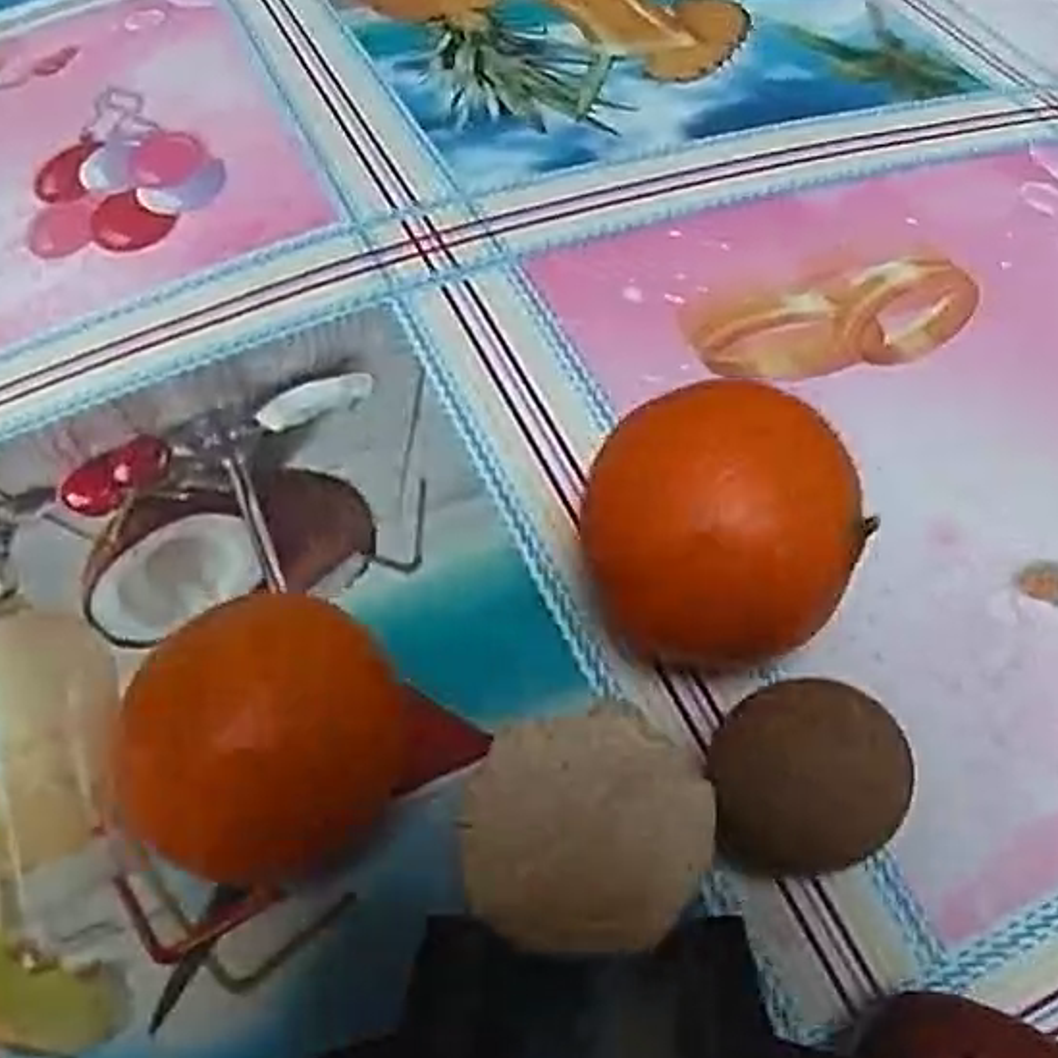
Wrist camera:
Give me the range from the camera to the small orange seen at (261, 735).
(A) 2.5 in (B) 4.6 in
B
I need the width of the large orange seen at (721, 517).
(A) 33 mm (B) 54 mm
A
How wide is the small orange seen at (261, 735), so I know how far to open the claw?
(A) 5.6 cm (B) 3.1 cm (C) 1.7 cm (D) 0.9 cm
B
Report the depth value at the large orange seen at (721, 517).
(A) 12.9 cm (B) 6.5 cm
A
